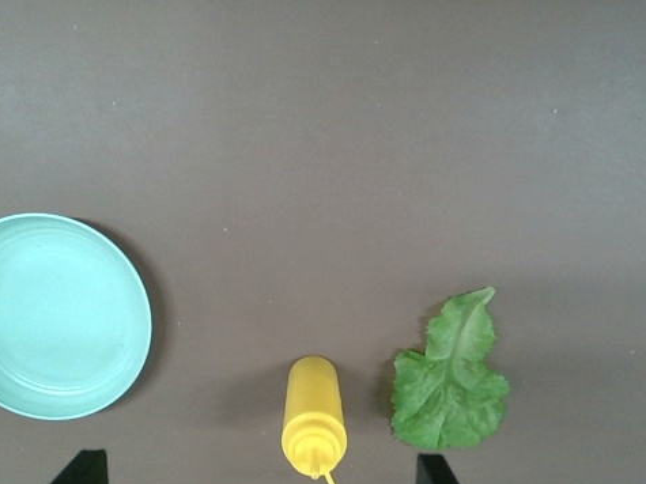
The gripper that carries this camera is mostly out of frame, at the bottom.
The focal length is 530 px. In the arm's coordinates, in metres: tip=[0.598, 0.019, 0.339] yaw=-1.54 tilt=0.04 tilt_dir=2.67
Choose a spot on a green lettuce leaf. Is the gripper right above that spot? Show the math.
Green lettuce leaf: at (448, 397)
Going straight down, the gripper lands at: (293, 282)
Error right in the image ≈ 0.147 m
Error up in the image ≈ -0.113 m
Image right, in the arm's axes = (cos(yaw), sin(yaw)) = (cos(-1.54), sin(-1.54)) = (0.031, -1.000)
Image up, in the arm's axes = (-sin(yaw), cos(yaw)) = (1.000, 0.031)
Move = error right × image right + error up × image up = 0.147 × (0.031, -1.000) + (-0.113) × (1.000, 0.031) = (-0.108, -0.151) m
New position = tip + move = (0.598, 0.019) + (-0.108, -0.151) = (0.490, -0.132) m
Length of the move = √((-0.108)² + (-0.151)²) = 0.186 m
Lined up (within 0.02 m)? 0.186 ≥ 0.02, so no
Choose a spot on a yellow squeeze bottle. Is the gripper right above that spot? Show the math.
Yellow squeeze bottle: at (314, 431)
Going straight down, the gripper lands at: (293, 282)
Error right in the image ≈ 0.016 m
Error up in the image ≈ -0.083 m
Image right, in the arm's axes = (cos(yaw), sin(yaw)) = (cos(-1.54), sin(-1.54)) = (0.031, -1.000)
Image up, in the arm's axes = (-sin(yaw), cos(yaw)) = (1.000, 0.031)
Move = error right × image right + error up × image up = 0.016 × (0.031, -1.000) + (-0.083) × (1.000, 0.031) = (-0.083, -0.019) m
New position = tip + move = (0.598, 0.019) + (-0.083, -0.019) = (0.515, 0.000) m
Length of the move = √((-0.083)² + (-0.019)²) = 0.085 m
Lined up (within 0.02 m)? 0.085 ≥ 0.02, so no
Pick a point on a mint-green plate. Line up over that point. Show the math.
Mint-green plate: at (45, 316)
Going straight down, the gripper lands at: (293, 282)
Error right in the image ≈ -0.240 m
Error up in the image ≈ -0.029 m
Image right, in the arm's axes = (cos(yaw), sin(yaw)) = (cos(-1.54), sin(-1.54)) = (0.031, -1.000)
Image up, in the arm's axes = (-sin(yaw), cos(yaw)) = (1.000, 0.031)
Move = error right × image right + error up × image up = -0.240 × (0.031, -1.000) + (-0.029) × (1.000, 0.031) = (-0.036, 0.239) m
New position = tip + move = (0.598, 0.019) + (-0.036, 0.239) = (0.562, 0.258) m
Length of the move = √((-0.036)² + 0.239²) = 0.242 m
Lined up before the move (within 0.02 m)? 0.242 ≥ 0.02, so no
